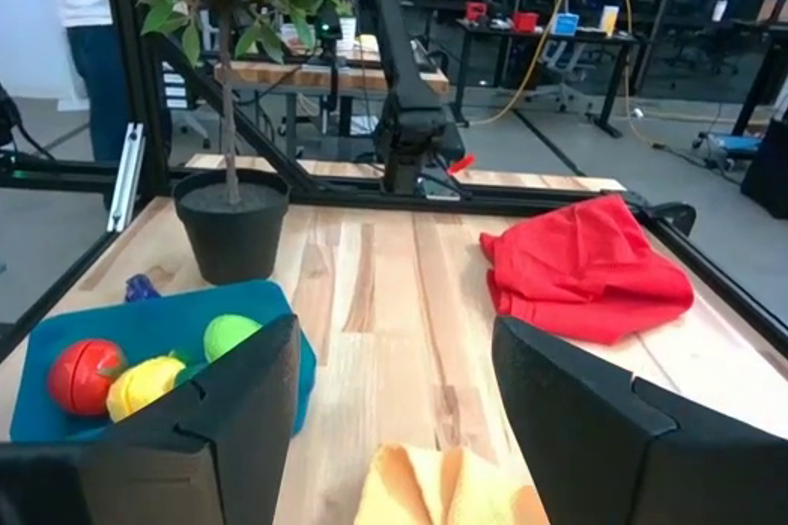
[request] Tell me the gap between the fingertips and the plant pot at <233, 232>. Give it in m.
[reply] 0.392 m.
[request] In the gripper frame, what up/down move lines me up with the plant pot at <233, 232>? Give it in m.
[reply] Down: 0.094 m.
